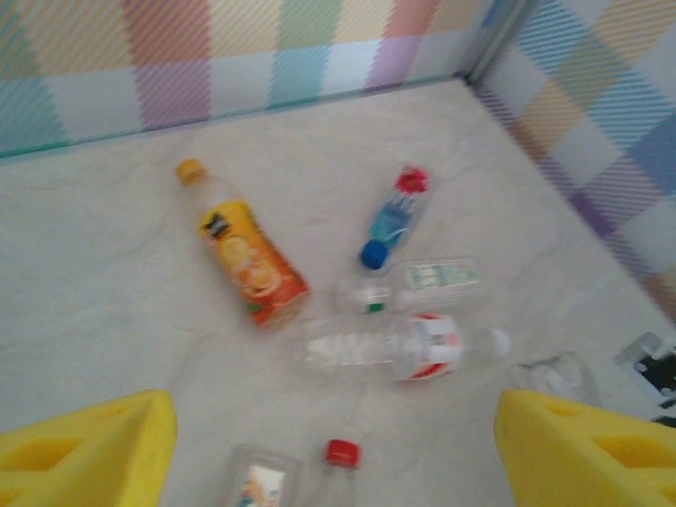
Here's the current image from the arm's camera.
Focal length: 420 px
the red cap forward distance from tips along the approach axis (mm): 168
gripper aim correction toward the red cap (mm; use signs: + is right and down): (9, 227)
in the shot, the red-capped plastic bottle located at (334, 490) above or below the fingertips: below
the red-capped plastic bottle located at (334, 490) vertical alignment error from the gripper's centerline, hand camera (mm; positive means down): 268
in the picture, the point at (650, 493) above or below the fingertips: below
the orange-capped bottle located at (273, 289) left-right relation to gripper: left
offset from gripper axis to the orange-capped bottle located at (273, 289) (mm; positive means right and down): (-55, 127)
